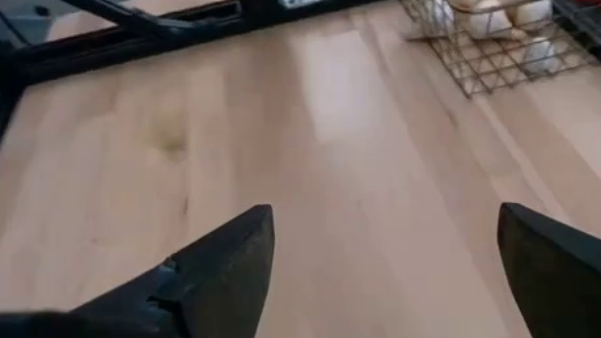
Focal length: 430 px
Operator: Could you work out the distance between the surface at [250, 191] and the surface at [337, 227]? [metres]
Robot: 0.098 m
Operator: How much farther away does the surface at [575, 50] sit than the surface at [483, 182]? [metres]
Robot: 0.083 m
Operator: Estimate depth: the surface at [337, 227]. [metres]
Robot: 0.381 m
